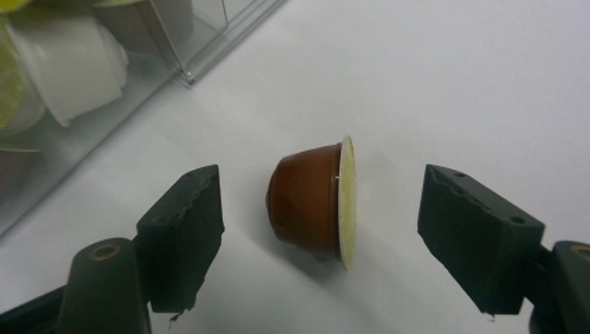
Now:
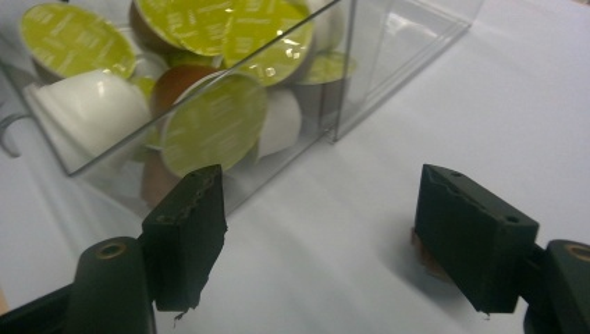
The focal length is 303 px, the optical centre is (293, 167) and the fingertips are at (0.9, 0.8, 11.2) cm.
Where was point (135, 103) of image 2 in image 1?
out of view
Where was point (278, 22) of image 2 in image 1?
out of view
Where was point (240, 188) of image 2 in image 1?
[64, 157]
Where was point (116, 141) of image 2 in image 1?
out of view
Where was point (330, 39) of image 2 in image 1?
out of view
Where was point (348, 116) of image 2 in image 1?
[210, 47]
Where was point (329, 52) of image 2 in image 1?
out of view
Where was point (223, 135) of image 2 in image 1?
out of view
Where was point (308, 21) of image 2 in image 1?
out of view
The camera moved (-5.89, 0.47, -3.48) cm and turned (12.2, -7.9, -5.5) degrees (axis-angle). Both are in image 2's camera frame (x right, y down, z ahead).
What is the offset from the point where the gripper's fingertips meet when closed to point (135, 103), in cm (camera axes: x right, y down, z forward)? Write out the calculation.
In image 1: out of view, so can't triangulate
Depth ≈ 14.3 cm
Right of the camera = (x − centre x) × depth / focal length = (135 − 293) × 14.3 / 303 = -7.5 cm
Down from the camera = (y − centre y) × depth / focal length = (103 − 167) × 14.3 / 303 = -3.0 cm
From the fingertips = (right, down, depth) − fingertips = (-7.5, -3.0, 14.3) − (0.9, 0.8, 11.2) = (-8.4, -3.8, 3.1) cm
If I closed now, would that point be between the fingertips? no
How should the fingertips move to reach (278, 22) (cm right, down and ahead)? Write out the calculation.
In image 1: out of view, so can't triangulate
Depth ≈ 15.1 cm
Right of the camera = (x − centre x) × depth / focal length = (278 − 293) × 15.1 / 303 = -0.7 cm
Down from the camera = (y − centre y) × depth / focal length = (22 − 167) × 15.1 / 303 = -7.2 cm
From the fingertips = (right, down, depth) − fingertips = (-0.7, -7.2, 15.1) − (0.9, 0.8, 11.2) = (-1.6, -8.0, 3.9) cm
If I closed now, would that point be between the fingertips? no
